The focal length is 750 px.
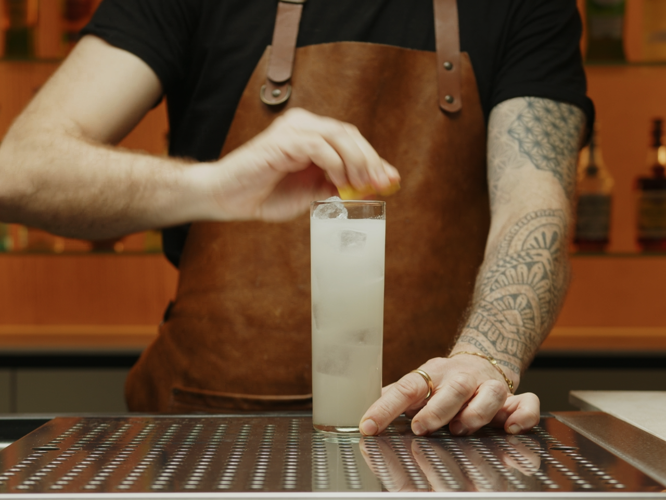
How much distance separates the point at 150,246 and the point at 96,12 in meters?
1.15

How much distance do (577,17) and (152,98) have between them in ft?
2.49

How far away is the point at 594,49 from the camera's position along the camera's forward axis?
2204mm

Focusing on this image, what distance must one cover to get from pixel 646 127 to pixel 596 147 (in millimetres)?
186

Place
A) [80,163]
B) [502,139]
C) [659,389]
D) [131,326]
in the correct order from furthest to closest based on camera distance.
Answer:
1. [131,326]
2. [659,389]
3. [502,139]
4. [80,163]

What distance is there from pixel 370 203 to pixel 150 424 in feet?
1.11

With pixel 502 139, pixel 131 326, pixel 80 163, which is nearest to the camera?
pixel 80 163

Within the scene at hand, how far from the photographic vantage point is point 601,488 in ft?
1.84

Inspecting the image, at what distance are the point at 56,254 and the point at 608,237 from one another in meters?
1.63

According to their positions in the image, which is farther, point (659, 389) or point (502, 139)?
point (659, 389)

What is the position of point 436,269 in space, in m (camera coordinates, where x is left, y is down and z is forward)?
(-0.17, 0.03, 1.22)

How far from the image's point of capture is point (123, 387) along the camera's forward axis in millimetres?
1923

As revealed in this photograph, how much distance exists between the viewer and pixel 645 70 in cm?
220

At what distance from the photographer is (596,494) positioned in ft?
1.78

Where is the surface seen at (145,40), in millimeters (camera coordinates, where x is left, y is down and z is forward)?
(283, -316, 1131)

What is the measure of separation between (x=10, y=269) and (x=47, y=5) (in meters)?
0.79

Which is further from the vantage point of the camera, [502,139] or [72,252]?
[72,252]

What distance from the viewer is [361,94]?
1.24 meters

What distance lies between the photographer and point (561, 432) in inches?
30.4

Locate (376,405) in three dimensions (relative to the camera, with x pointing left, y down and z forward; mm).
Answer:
(-44, 154, 740)

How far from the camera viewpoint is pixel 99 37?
113cm

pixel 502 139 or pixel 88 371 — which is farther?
pixel 88 371

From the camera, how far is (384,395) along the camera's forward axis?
75 cm
